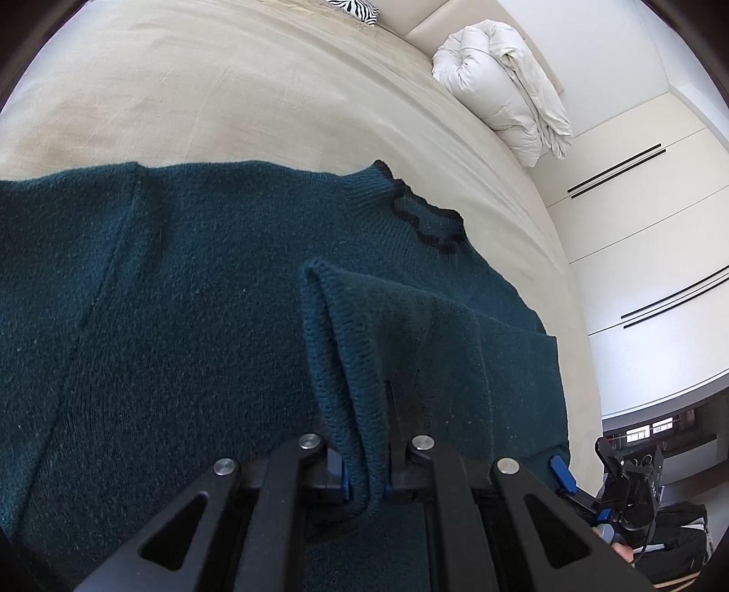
**camera to the surface at (236, 348) distance pls
Give it in inches.**
Depth: 3.9 in.

**At which pixel can you see a beige bed, and how far away, in inches?**
(228, 91), 5.5 in

**Where in the image do you see the dark teal knit sweater, and how far from the camera (in inches)?**
(192, 319), 3.6 in

**How far from the camera would you say the surface at (583, 297) is? Give it in inches.**
The camera is 54.5 in from the surface at (583, 297).

